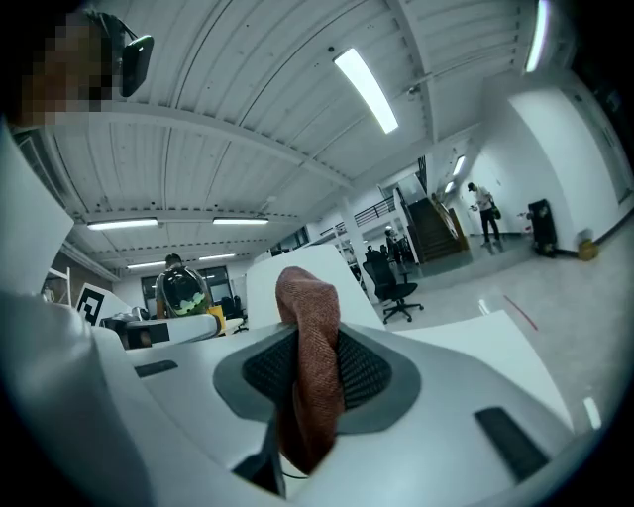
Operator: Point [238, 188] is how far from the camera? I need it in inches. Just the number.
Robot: 98.4
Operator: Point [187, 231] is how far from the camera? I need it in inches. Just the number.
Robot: 119.2
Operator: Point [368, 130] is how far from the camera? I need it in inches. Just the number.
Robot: 77.5
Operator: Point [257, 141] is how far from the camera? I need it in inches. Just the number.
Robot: 59.5
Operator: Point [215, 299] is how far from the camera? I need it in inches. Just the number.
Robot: 176.7
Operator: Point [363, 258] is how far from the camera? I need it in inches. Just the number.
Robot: 134.2
